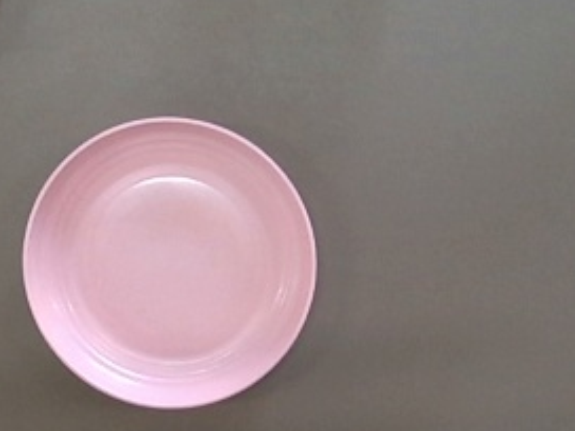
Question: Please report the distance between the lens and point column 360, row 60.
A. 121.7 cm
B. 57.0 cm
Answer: B.

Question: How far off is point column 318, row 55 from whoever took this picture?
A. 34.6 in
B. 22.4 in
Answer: B.

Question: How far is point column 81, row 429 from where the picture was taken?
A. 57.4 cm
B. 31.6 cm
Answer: A.

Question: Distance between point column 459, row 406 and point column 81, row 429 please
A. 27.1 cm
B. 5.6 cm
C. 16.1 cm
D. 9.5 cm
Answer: A.

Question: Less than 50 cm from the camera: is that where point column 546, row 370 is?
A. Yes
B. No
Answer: B.

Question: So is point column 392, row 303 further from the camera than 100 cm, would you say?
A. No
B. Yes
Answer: A.

